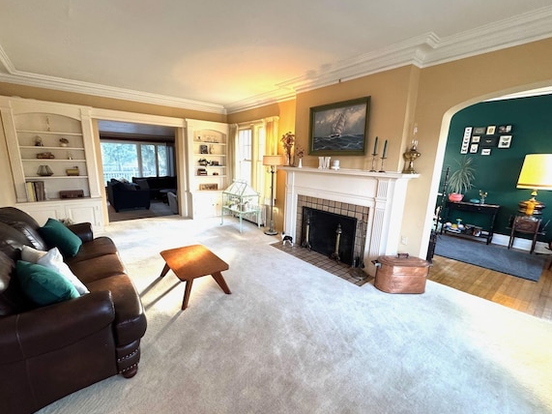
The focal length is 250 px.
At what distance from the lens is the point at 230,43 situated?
2589mm

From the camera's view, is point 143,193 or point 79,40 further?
point 143,193

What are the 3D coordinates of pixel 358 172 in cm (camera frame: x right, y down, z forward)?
(102, -42, 313)

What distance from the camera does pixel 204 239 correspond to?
170 inches

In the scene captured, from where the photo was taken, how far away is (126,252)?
141 inches

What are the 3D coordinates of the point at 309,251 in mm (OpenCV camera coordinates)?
(526, 713, 3883)

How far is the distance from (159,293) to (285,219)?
234cm

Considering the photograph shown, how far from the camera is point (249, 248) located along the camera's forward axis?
13.0 feet

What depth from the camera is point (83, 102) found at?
4.35 metres

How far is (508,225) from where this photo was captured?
14.9ft

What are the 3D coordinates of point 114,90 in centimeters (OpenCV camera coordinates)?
(-292, -210, 447)

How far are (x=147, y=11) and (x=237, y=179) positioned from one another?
3940 mm

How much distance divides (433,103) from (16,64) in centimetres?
533

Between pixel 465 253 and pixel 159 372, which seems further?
pixel 465 253

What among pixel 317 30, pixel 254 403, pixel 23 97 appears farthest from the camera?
pixel 23 97

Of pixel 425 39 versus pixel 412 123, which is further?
pixel 412 123

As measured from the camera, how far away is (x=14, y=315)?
1.21 m

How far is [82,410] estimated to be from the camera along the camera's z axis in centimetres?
135

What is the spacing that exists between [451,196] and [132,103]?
6.46m

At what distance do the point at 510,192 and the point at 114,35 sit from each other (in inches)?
249

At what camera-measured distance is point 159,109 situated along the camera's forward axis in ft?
16.8

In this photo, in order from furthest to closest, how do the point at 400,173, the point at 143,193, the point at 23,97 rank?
the point at 143,193
the point at 23,97
the point at 400,173

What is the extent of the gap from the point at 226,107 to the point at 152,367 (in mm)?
5401
